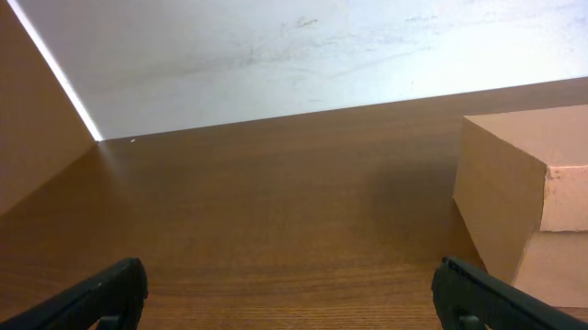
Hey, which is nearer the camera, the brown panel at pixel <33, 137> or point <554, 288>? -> Point <554, 288> is the nearer one.
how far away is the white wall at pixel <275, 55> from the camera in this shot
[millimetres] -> The white wall at pixel <275, 55> sits about 566 mm away.
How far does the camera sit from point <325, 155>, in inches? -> The depth is 18.4 in.
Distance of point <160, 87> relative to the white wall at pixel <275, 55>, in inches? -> approx 10.0 in
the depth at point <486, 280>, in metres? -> Somewhere near 0.074 m.
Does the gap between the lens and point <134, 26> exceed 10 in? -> Yep
